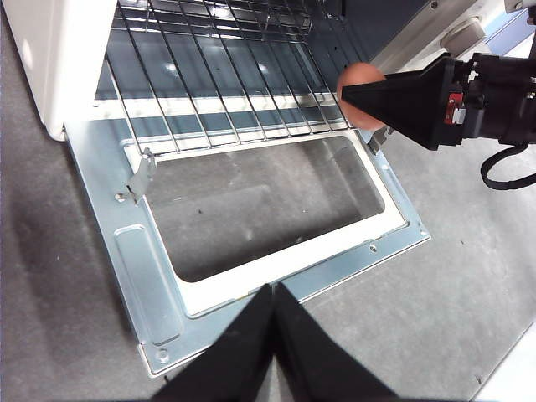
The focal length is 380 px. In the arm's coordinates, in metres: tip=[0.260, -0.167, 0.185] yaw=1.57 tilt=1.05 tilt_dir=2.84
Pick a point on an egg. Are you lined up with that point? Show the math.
Egg: at (358, 73)
Where the gripper would land if it went straight down: (174, 368)
Error right in the image ≈ 0.102 m
Error up in the image ≈ 0.230 m
Image right, in the arm's axes = (cos(yaw), sin(yaw)) = (cos(1.57), sin(1.57)) = (0.001, 1.000)
Image up, in the arm's axes = (-sin(yaw), cos(yaw)) = (-1.000, 0.001)
Move = error right × image right + error up × image up = 0.102 × (0.001, 1.000) + 0.230 × (-1.000, 0.001) = (-0.230, 0.102) m
Target = tip + move = (0.260, -0.167) + (-0.230, 0.102) = (0.030, -0.065) m
Distance to move = √((-0.230)² + 0.102²) = 0.252 m
Lined up (within 0.02 m)? 0.252 ≥ 0.02, so no
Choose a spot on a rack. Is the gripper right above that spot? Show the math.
Rack: at (249, 31)
Where the gripper would land if it went straight down: (174, 368)
Error right in the image ≈ 0.029 m
Error up in the image ≈ 0.344 m
Image right, in the arm's axes = (cos(yaw), sin(yaw)) = (cos(1.57), sin(1.57)) = (0.001, 1.000)
Image up, in the arm's axes = (-sin(yaw), cos(yaw)) = (-1.000, 0.001)
Move = error right × image right + error up × image up = 0.029 × (0.001, 1.000) + 0.344 × (-1.000, 0.001) = (-0.344, 0.029) m
Target = tip + move = (0.260, -0.167) + (-0.344, 0.029) = (-0.084, -0.138) m
Distance to move = √((-0.344)² + 0.029²) = 0.345 m
Lined up (within 0.02 m)? 0.345 ≥ 0.02, so no
